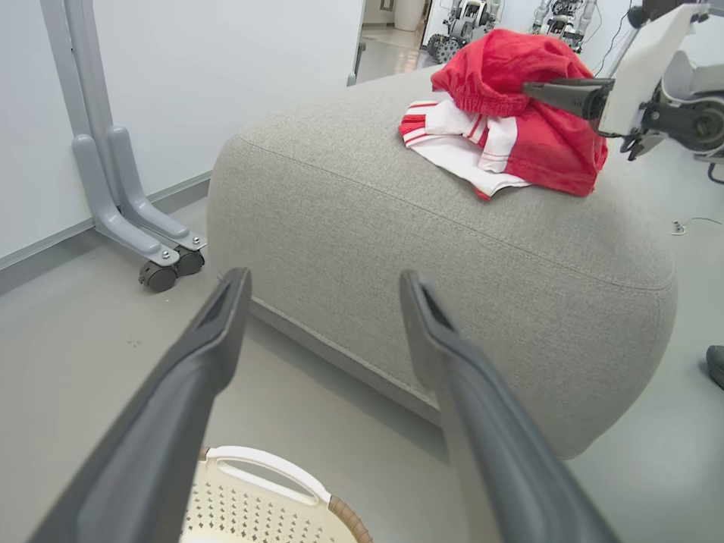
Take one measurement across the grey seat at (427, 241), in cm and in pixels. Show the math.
Actual size ≈ 51.7 cm
Endpoints: (222, 148), (665, 350)
Size in the image = √((665 - 222)² + (350 - 148)²) = 487 px
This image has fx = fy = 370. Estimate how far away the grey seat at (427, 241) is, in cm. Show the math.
Depth = focal length × actual size / size in the image = 370 × 51.7 / 487 = 39.3 cm
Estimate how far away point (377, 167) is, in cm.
40.3
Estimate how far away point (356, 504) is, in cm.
45.0
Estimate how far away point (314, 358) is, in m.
0.612
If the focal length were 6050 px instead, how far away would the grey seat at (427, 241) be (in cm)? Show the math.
Depth = focal length × actual size / size in the image = 6050 × 51.7 / 487 = 642.3 cm
